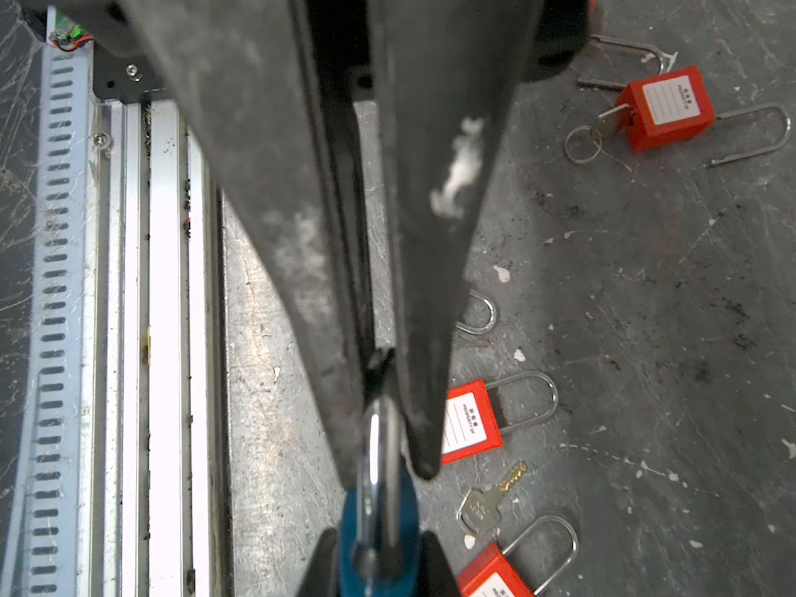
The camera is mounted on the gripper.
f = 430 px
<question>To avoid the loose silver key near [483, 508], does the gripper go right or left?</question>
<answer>left</answer>
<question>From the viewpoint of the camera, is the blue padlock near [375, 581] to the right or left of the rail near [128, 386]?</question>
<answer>right</answer>
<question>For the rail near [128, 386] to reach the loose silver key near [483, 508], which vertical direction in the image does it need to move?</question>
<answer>down</answer>
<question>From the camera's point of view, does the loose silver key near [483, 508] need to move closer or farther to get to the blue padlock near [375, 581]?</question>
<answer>closer</answer>
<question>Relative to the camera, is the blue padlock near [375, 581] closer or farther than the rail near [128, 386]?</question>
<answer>closer</answer>
